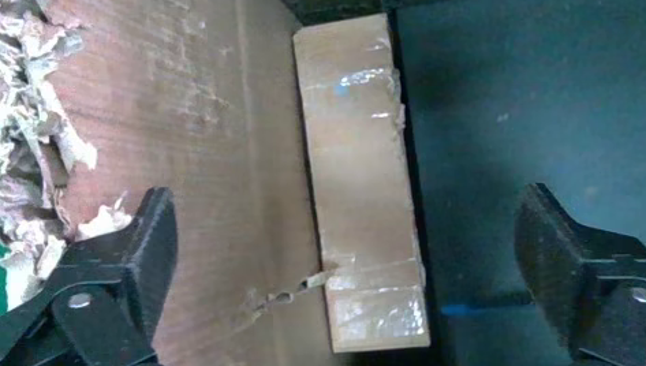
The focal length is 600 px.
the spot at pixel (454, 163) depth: 0.327 metres.
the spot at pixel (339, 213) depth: 0.316 metres.
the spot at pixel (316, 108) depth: 0.315 metres.
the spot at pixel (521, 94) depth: 0.316 metres.
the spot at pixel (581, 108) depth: 0.309 metres.
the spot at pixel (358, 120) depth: 0.312 metres.
